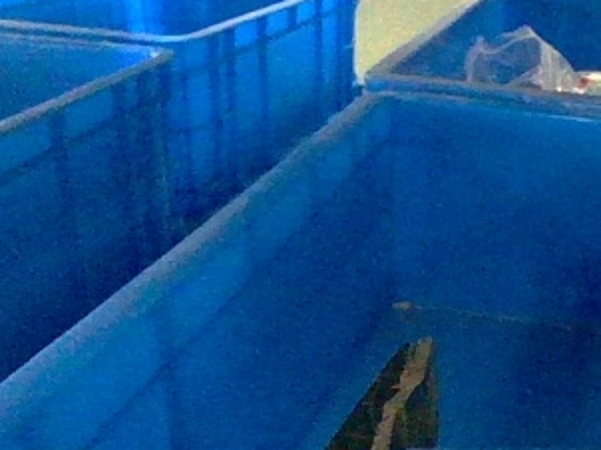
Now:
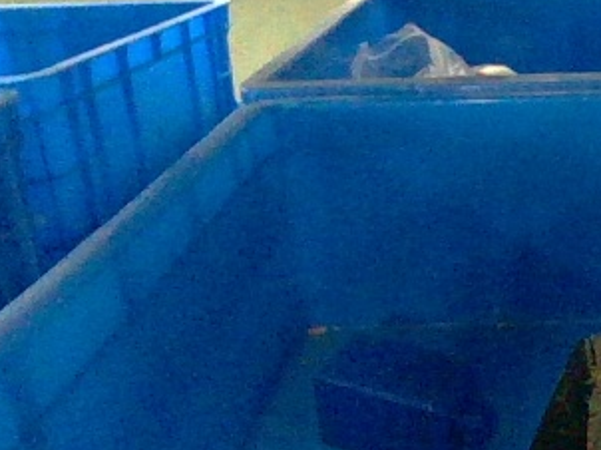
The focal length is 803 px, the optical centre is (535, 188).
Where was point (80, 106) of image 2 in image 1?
[221, 67]
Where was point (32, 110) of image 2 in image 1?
[181, 68]
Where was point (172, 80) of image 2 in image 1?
[301, 49]
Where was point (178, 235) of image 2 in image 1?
[297, 211]
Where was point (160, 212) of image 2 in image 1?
[286, 189]
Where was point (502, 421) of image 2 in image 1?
[557, 419]
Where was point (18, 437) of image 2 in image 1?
[156, 370]
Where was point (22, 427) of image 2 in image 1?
[160, 363]
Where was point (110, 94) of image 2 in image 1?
[247, 58]
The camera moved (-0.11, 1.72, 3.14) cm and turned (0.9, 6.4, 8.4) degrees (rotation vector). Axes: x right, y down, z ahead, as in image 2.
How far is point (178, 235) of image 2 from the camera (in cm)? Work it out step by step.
In image 1: (297, 211)
Lens distortion: small
Without the rotation = (297, 211) rotated by (-0.9, -6.4, -8.4) degrees = (203, 267)
Parallax in y = 267 - 235 = 32 px
Pixels from centre = 267 - 188 = 79 px
Depth = (focal length · move down - pixels from centre · move ahead) / parallax = (803 · 1.72 - 79 · 3.14) / 32 = (1381.16 - 248.06) / 32 = 1133.1 / 32 = 35.4 cm
